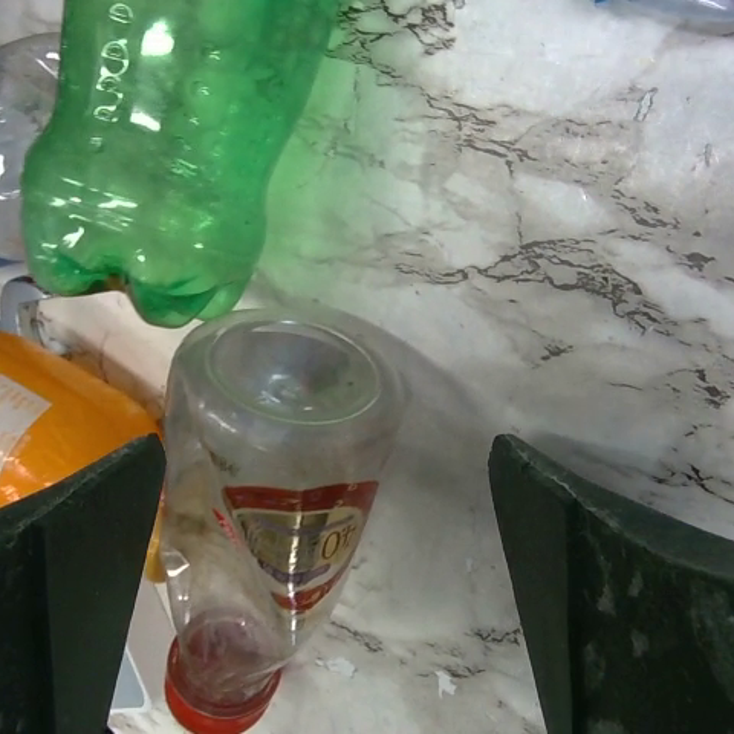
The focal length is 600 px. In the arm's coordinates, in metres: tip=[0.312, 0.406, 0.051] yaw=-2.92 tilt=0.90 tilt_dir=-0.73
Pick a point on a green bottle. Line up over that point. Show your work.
Green bottle: pixel (184, 92)
Where the gripper would land: (323, 449)
Offset right in the picture ~ -0.019 m
Offset up in the picture ~ 0.083 m
Picture right, in the arm's axes = (cos(yaw), sin(yaw)) = (cos(-2.92), sin(-2.92)) = (-0.976, -0.220)
Picture up, in the arm's axes = (-sin(yaw), cos(yaw)) = (0.220, -0.976)
Move = offset right * picture right + offset up * picture up = -0.019 * (-0.976, -0.220) + 0.083 * (0.220, -0.976) = (0.037, -0.077) m
Target = tip + move = (0.312, 0.406) + (0.037, -0.077) = (0.349, 0.329) m
Distance to move = sqrt(0.037**2 + (-0.077)**2) = 0.085 m
Lined up already (within 0.02 m)? 0.085 >= 0.02, so no
